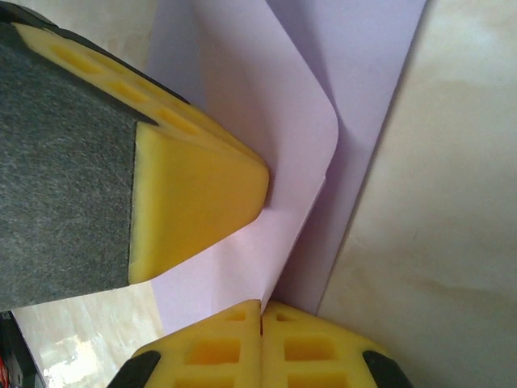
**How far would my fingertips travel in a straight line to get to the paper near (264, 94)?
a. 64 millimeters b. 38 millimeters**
a.

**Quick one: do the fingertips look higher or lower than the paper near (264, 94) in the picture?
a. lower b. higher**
a.

